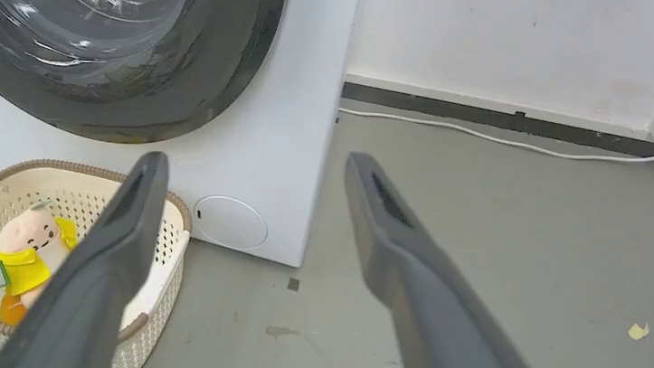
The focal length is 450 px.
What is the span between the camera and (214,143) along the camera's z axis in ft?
1.759

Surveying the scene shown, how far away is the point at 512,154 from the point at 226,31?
2.617 ft

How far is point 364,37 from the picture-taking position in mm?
970

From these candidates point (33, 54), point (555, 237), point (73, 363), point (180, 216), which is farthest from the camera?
point (555, 237)

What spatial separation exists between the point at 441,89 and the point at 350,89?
0.199 metres

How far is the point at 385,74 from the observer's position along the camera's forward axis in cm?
102.3

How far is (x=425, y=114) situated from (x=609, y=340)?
1.788ft

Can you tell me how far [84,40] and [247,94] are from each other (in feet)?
0.719

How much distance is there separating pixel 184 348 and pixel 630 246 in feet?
2.548

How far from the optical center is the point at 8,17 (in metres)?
0.456

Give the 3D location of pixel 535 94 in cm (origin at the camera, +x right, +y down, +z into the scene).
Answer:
(43.6, -19.4, 101.3)

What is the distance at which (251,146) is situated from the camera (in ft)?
1.738

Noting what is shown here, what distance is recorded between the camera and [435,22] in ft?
3.054

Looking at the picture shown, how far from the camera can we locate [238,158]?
21.55 inches

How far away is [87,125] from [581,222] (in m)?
0.861

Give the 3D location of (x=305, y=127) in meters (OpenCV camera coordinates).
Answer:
(-0.025, -0.065, 0.498)

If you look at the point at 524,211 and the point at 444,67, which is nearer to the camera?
the point at 524,211

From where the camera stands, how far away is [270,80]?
464 mm

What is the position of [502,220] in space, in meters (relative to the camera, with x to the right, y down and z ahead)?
(0.309, 0.061, 0.877)

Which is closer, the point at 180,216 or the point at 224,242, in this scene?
the point at 180,216

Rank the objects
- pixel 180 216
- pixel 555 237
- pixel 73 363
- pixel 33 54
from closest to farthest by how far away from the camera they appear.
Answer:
pixel 73 363
pixel 33 54
pixel 180 216
pixel 555 237

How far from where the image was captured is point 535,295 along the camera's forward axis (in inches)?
30.24
